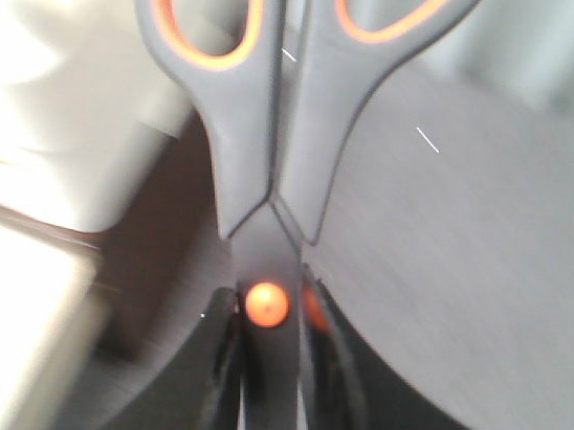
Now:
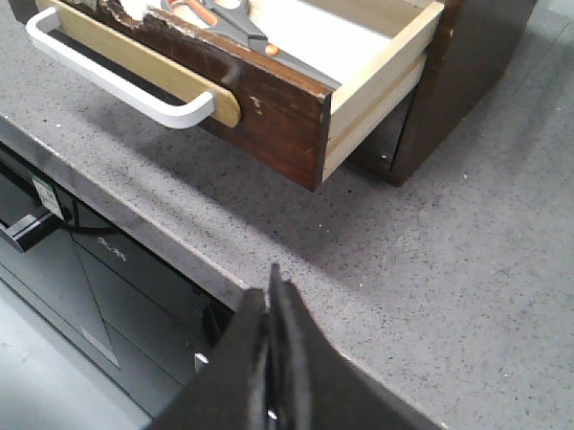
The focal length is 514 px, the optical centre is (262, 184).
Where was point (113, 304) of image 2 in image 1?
out of view
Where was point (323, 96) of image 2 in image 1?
out of view
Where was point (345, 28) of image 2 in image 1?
[0, 239]
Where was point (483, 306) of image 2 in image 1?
out of view
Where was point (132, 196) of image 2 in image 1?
out of view
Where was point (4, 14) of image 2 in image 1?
out of view
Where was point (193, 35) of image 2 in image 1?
out of view
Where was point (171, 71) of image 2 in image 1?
out of view
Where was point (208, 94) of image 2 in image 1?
out of view
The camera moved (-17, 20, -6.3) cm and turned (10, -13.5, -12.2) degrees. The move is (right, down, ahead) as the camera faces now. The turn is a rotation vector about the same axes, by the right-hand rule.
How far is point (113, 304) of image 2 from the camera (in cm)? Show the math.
In image 1: out of view, so can't triangulate
Depth ≈ 77.2 cm
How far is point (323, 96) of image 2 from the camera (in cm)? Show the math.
In image 1: out of view, so can't triangulate
Depth ≈ 26.6 cm
